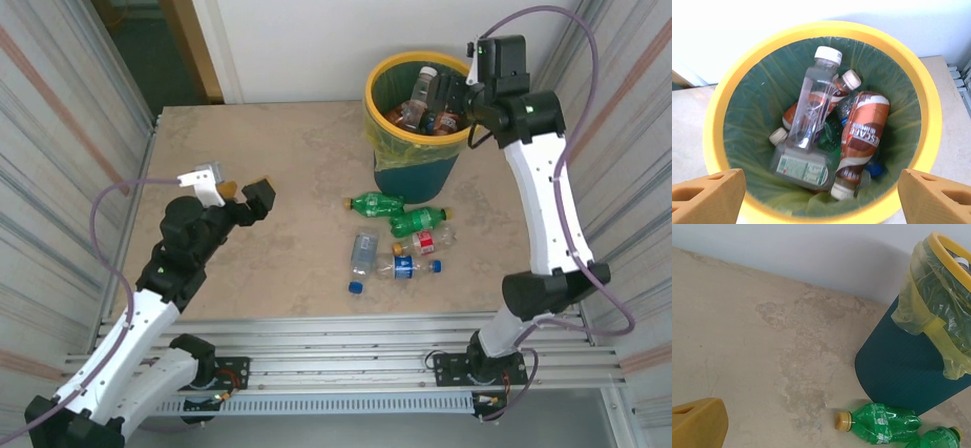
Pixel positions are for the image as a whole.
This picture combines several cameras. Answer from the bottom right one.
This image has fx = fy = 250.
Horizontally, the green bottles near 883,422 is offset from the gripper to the right.
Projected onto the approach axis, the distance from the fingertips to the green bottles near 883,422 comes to 23.6 centimeters.
